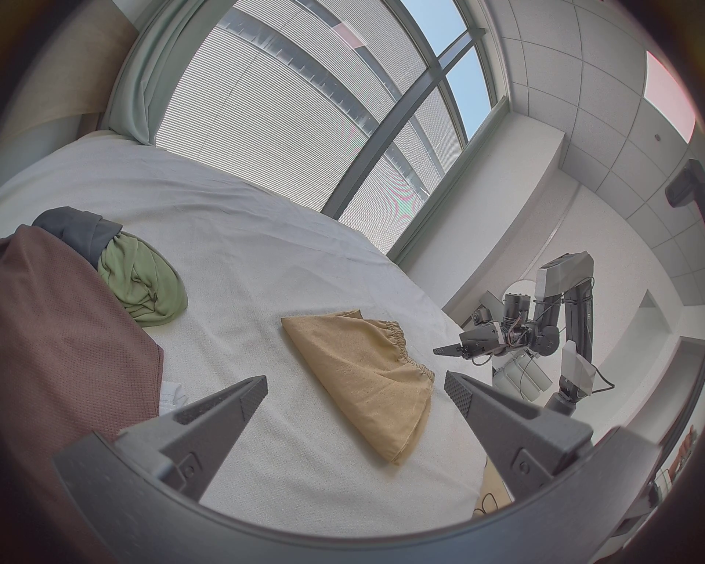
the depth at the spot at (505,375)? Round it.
1.75 metres

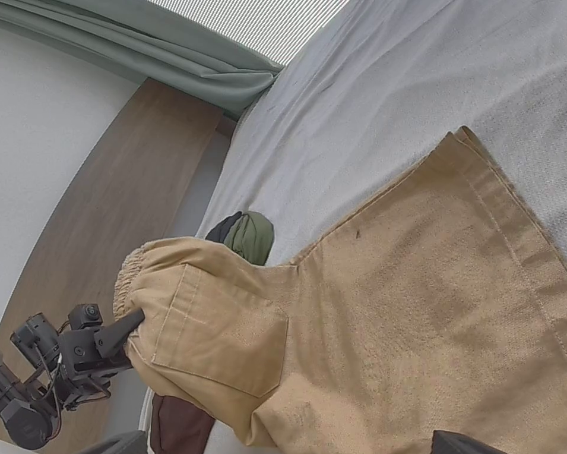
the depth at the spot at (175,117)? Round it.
1.29 metres

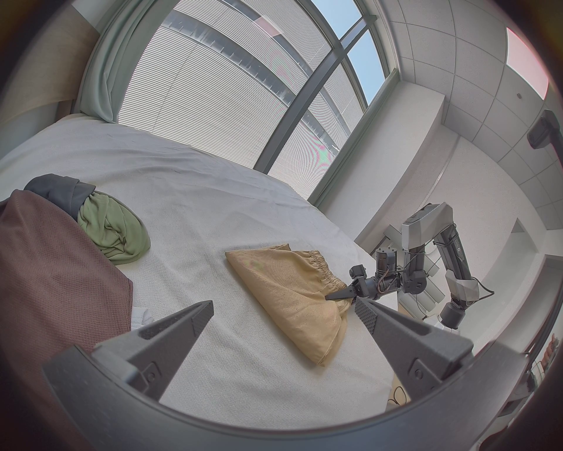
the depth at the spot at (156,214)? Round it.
0.26 metres

